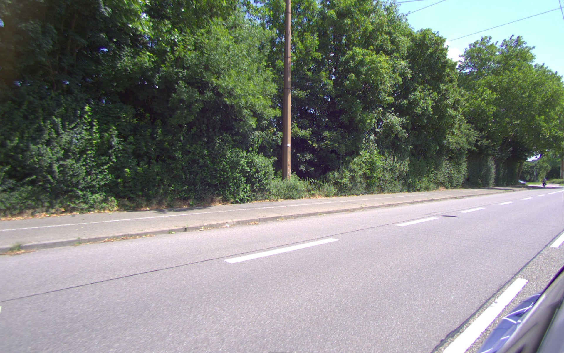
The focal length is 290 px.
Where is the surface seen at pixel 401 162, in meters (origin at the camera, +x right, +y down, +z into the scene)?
(9.64, -0.82, 22.71)

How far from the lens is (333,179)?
18224 millimetres

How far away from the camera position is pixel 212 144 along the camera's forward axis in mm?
12516

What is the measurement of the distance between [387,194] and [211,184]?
41.3 feet

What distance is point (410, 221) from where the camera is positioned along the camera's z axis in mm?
9797

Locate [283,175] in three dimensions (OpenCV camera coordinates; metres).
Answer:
(0.30, 0.10, 16.01)

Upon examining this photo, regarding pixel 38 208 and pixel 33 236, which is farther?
pixel 38 208

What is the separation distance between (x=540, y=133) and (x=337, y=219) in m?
43.1

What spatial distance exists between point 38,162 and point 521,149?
182 feet

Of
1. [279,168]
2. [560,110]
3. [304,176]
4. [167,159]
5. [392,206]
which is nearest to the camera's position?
[167,159]

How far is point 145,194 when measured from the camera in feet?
36.1

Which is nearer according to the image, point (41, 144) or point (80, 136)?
point (41, 144)

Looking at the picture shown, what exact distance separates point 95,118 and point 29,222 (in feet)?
12.3

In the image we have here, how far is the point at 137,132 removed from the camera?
1101 centimetres

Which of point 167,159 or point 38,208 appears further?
point 167,159

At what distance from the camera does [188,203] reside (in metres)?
11.9

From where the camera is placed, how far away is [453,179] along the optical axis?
97.9ft

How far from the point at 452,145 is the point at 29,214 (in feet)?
98.7

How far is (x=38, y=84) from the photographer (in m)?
8.55

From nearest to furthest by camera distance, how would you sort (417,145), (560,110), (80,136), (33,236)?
(33,236) < (80,136) < (417,145) < (560,110)

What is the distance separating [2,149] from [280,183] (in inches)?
422

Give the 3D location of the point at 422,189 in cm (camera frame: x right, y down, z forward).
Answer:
(1227, 129, 2472)

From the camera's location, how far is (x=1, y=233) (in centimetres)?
660
